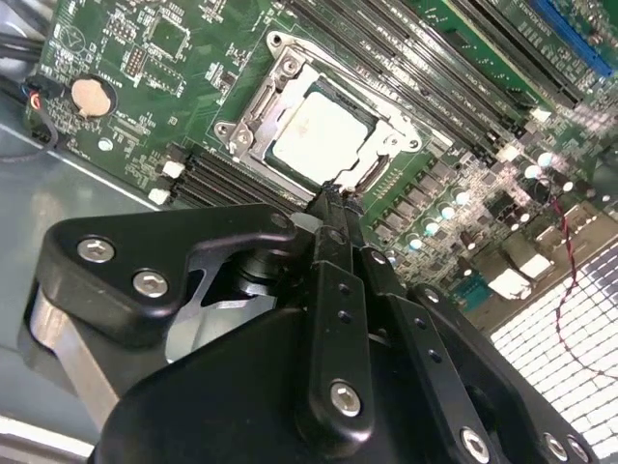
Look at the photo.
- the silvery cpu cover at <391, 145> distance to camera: 21.5 centimeters
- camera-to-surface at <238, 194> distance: 23.5 centimeters
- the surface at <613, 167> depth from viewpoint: 22.1 centimeters
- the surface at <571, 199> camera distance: 22.8 centimeters
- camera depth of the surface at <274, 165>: 22.2 centimeters
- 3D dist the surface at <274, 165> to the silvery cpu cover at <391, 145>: 6.7 centimeters
